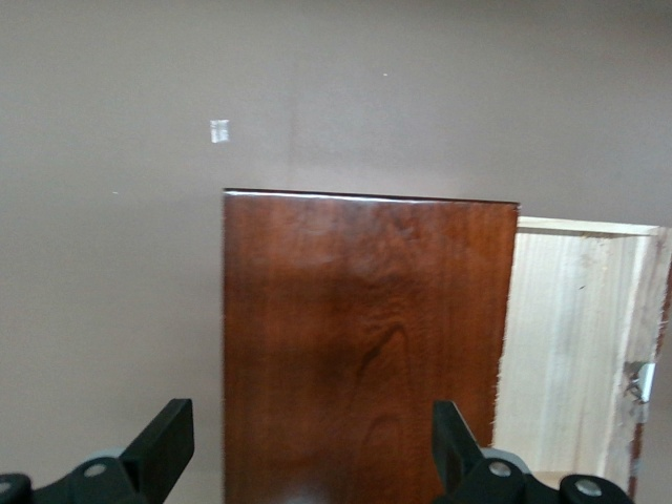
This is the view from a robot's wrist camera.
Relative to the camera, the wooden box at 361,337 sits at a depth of 0.365 metres.
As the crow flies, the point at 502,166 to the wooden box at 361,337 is 0.337 metres.
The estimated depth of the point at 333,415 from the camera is 0.376 metres.
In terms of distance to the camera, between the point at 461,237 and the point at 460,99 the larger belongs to the point at 460,99.
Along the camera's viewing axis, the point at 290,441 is 0.379 metres out.
